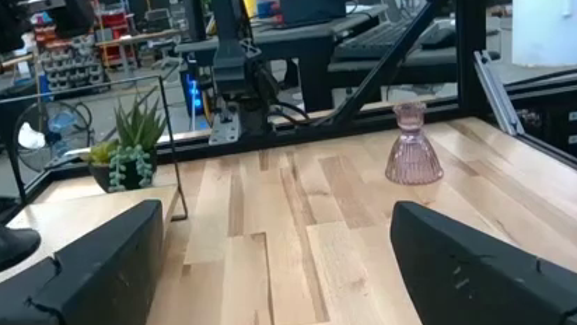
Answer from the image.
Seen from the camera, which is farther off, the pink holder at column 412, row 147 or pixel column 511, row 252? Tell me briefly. The pink holder at column 412, row 147, by depth.
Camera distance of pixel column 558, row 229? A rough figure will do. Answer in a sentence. It's roughly 44 cm from the lens.
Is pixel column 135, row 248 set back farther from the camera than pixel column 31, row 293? yes
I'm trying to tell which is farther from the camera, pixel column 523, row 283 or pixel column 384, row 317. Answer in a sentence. Pixel column 384, row 317 is the farther one.
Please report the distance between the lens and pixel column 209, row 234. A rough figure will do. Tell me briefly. 51 cm or so.
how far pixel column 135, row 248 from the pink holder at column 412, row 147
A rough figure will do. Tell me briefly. 51 cm or so.
